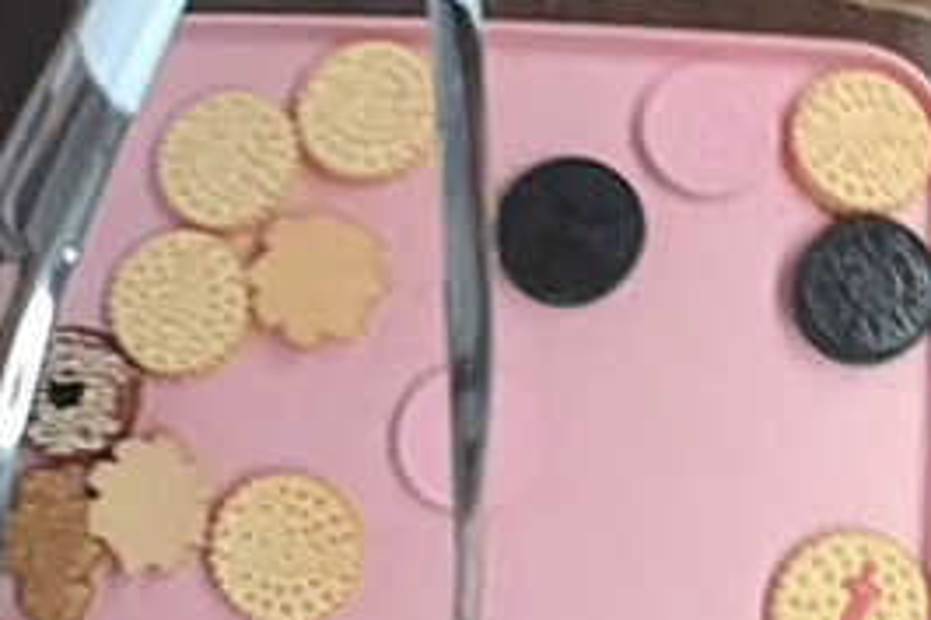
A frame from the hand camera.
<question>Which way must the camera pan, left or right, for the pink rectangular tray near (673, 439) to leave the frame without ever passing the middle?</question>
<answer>left</answer>
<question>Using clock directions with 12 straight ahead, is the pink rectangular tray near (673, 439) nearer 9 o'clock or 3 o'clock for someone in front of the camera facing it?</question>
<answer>9 o'clock</answer>
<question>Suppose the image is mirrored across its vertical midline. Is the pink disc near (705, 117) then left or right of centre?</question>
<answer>left</answer>
